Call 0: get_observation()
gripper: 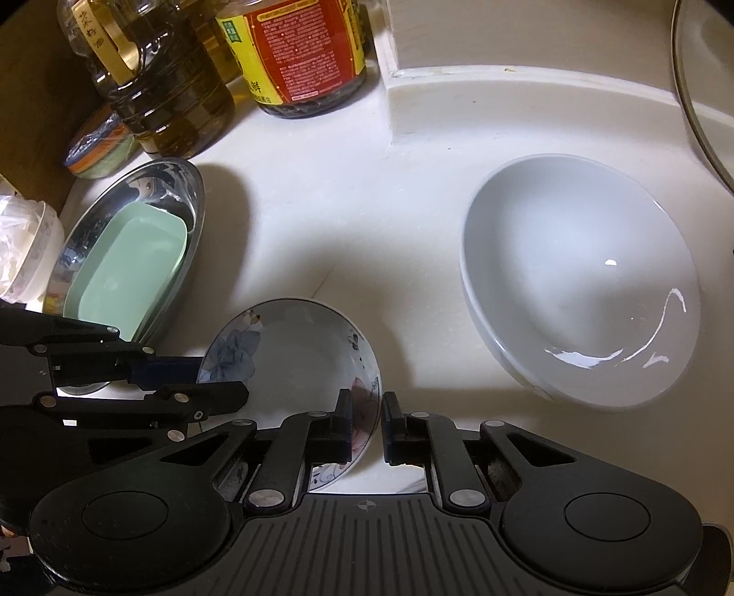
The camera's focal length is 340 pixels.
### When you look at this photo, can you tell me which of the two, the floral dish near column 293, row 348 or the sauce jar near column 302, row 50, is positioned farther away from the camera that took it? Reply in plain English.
Farther: the sauce jar

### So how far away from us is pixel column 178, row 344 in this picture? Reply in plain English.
211 millimeters or so.

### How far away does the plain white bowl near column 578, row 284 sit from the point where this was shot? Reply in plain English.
Approximately 156 millimeters.

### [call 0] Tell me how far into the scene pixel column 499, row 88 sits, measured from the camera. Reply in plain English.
Roughly 182 millimeters from the viewpoint.

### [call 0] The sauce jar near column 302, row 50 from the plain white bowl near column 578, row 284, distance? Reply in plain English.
~256 millimeters

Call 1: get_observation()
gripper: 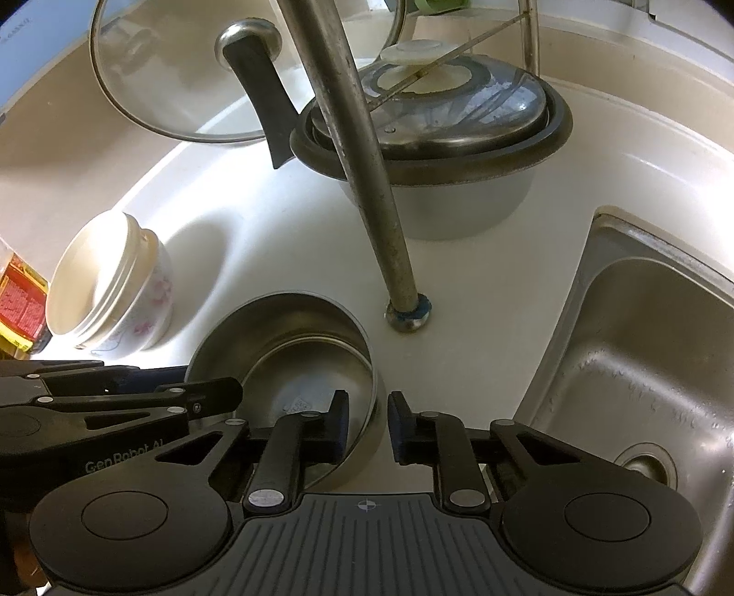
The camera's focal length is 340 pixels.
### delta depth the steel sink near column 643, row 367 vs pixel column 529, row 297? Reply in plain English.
Close to 81 millimeters.

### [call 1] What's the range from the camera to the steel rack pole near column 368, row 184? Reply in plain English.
Estimated at 127 millimeters.

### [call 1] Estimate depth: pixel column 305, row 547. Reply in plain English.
Depth: 43 millimeters.

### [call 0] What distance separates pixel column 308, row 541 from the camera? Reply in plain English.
Somewhere near 45 millimeters.

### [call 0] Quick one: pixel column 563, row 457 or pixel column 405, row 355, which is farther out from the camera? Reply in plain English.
Pixel column 405, row 355 is further.

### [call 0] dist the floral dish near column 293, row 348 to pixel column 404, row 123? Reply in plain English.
Roughly 178 millimeters in a straight line.

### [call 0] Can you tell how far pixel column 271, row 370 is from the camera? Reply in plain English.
Somewhere near 163 millimeters.

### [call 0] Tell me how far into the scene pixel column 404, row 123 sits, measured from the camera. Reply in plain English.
Roughly 218 millimeters.

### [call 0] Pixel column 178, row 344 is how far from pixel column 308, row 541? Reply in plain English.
It's about 202 millimeters.

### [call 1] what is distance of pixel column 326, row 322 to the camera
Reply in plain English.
It's 179 millimeters away.

